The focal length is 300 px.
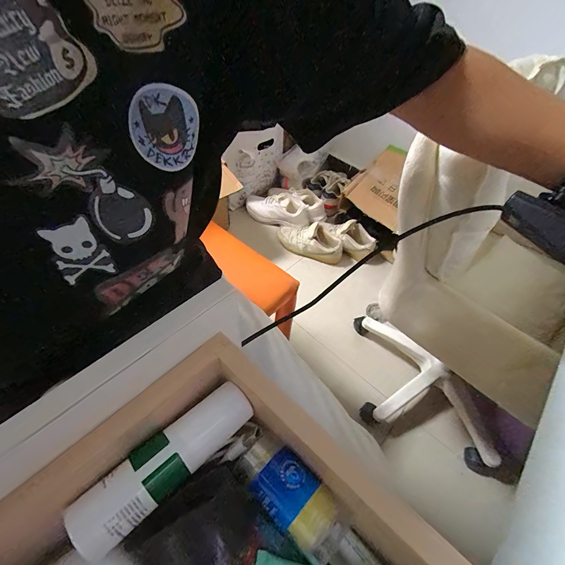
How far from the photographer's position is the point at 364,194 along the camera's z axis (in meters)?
1.187

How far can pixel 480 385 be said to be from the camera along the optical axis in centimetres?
53.2

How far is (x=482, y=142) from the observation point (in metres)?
0.271

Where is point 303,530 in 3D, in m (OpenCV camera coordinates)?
(0.013, 0.157, 0.193)

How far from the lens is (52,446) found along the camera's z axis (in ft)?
0.621

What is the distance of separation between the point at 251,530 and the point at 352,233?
1133 mm

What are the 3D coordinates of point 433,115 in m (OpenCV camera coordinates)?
(0.141, -0.155, 0.283)

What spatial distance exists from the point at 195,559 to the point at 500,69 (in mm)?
426

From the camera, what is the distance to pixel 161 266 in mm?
284

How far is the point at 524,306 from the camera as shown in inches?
22.70

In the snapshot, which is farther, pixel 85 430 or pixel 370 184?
pixel 370 184

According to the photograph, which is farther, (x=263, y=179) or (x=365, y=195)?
(x=263, y=179)

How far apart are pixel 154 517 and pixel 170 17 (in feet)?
1.014

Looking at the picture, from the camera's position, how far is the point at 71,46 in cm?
17.4

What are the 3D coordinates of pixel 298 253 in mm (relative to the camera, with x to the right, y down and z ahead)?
(63, -113, 1189)

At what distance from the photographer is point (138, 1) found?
177 millimetres

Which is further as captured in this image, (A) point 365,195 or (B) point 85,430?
(A) point 365,195

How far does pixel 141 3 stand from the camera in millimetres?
178

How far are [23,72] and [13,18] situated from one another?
2.2 cm

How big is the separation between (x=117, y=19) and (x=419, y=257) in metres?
0.424

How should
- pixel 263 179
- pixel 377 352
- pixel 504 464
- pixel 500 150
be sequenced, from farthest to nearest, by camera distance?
pixel 263 179
pixel 377 352
pixel 504 464
pixel 500 150

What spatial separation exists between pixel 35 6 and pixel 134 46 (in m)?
0.049

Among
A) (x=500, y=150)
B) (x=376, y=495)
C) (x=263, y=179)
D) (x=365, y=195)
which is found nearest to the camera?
(x=376, y=495)
